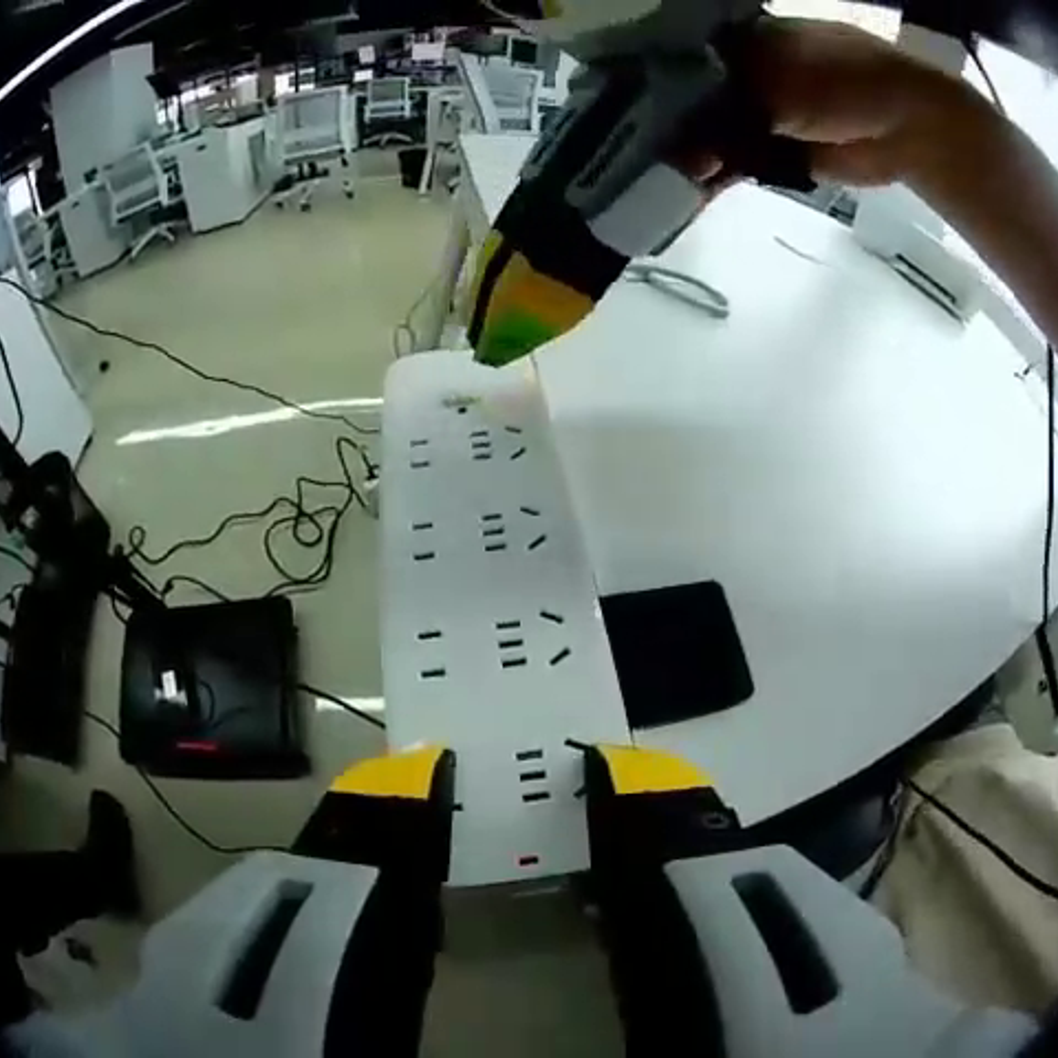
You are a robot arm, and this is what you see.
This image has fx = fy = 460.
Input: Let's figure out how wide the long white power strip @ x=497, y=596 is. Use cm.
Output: About 7.2 cm.
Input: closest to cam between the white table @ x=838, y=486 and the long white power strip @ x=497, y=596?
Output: The long white power strip.
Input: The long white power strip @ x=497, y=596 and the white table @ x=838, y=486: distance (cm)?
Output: About 21.1 cm.
